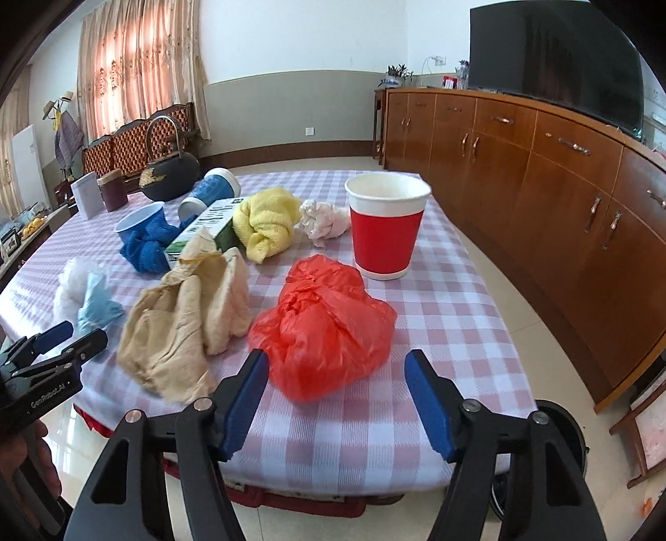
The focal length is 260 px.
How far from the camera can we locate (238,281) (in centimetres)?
17.7

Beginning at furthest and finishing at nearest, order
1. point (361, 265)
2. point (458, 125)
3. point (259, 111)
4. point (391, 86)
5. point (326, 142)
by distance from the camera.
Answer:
point (326, 142) → point (259, 111) → point (391, 86) → point (458, 125) → point (361, 265)

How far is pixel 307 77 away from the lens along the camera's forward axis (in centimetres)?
183.6

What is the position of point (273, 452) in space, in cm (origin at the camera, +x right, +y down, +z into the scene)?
(-3.4, 9.2, 11.8)

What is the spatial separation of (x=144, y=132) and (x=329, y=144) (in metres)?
1.983

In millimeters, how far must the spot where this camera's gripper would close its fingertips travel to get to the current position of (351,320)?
21

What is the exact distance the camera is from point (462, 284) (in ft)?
0.718

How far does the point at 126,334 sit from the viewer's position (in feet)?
0.449

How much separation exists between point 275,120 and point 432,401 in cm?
270.4

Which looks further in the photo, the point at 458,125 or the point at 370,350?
the point at 458,125

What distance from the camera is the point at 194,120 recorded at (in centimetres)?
184.2

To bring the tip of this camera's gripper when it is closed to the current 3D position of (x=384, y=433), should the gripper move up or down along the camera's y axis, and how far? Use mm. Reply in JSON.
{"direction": "down", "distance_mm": 45}

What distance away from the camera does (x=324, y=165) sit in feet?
7.241

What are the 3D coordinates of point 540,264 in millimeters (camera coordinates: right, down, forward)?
(770, -84, 729)

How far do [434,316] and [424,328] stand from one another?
16 millimetres

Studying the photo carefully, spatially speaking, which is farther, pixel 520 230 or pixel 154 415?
pixel 520 230

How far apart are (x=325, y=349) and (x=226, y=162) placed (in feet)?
9.128

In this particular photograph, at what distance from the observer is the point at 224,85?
5.676ft

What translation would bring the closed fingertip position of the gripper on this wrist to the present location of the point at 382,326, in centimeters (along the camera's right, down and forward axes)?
(2.4, -1.5, 0.6)

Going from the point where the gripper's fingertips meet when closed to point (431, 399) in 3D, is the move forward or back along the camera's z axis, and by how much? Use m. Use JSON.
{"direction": "back", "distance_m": 0.050}

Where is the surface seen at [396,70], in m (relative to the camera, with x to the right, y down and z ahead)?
(0.557, -1.984, 1.674)

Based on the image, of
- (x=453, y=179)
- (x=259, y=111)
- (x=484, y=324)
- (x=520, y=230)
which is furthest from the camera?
(x=259, y=111)

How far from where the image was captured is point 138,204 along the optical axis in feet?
1.525

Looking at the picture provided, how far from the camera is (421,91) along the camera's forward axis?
47.84 inches

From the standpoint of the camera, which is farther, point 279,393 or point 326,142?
point 326,142

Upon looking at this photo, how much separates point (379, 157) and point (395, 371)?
244.7 cm

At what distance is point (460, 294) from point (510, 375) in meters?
0.088
